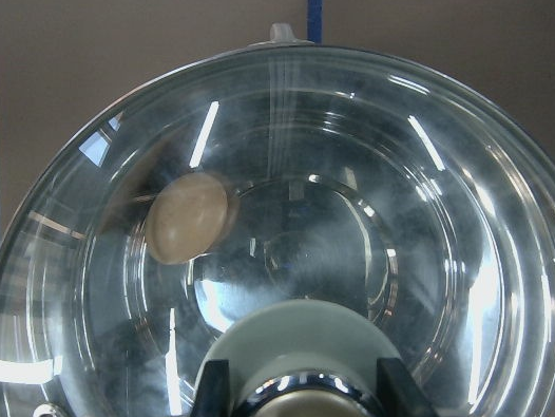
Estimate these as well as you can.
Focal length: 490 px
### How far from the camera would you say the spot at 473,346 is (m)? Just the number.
0.246

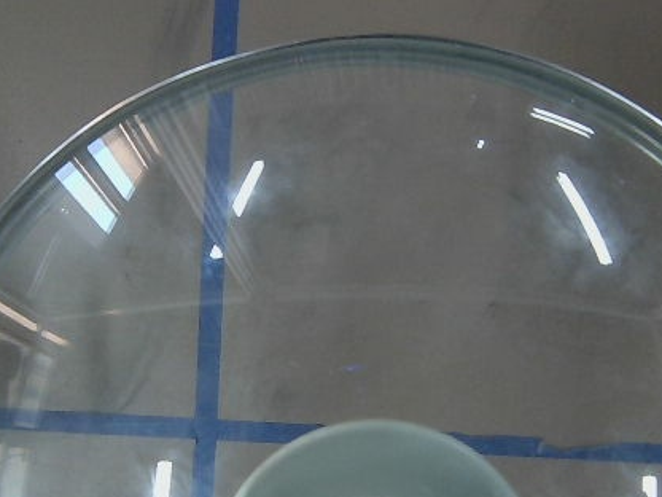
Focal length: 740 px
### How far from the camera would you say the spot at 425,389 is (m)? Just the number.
0.327

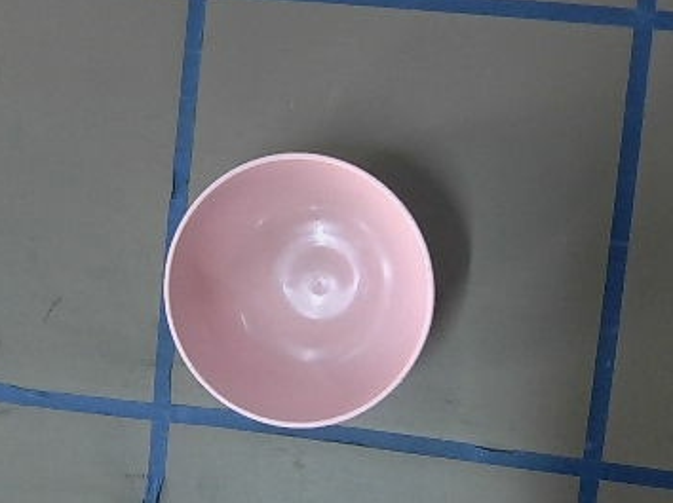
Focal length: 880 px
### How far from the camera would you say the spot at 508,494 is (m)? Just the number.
0.467

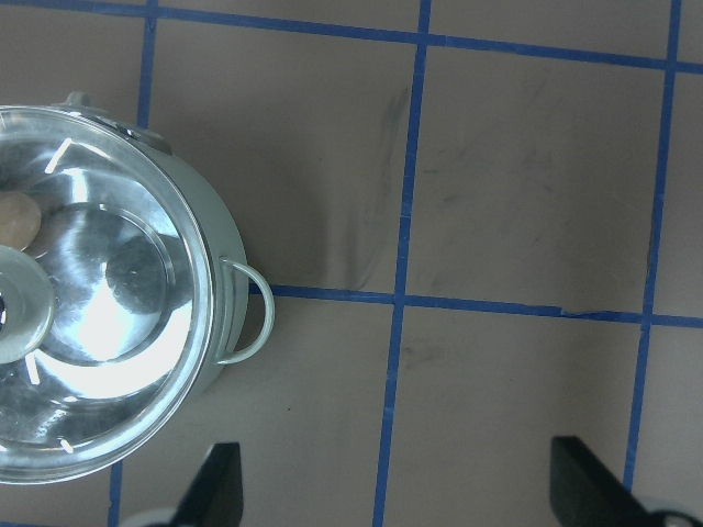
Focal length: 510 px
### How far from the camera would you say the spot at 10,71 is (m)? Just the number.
0.442

